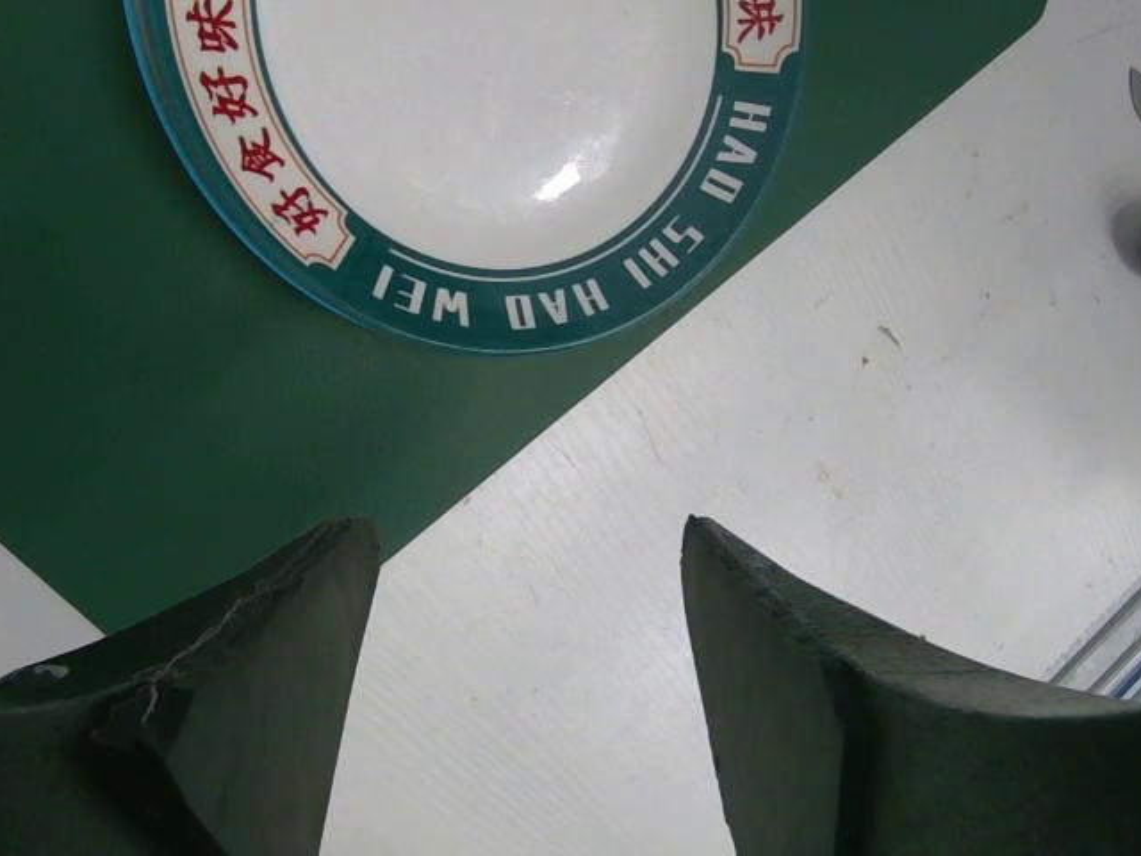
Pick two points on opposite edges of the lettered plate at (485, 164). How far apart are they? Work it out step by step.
True size ≈ 19.0 cm
Edges: (193, 176), (771, 176)
Size in the image = 771 − 193 = 578 px
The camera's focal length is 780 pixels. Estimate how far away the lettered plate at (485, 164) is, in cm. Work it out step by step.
Distance from the camera = focal length × true size ÷ size in the image = 780 × 19.0 ÷ 578 = 25.6 cm
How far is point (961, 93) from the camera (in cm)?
32.4
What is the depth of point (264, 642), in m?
0.09
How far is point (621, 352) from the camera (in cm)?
29.8
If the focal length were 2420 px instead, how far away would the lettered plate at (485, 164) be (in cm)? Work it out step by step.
Distance from the camera = focal length × true size ÷ size in the image = 2420 × 19.0 ÷ 578 = 79.6 cm
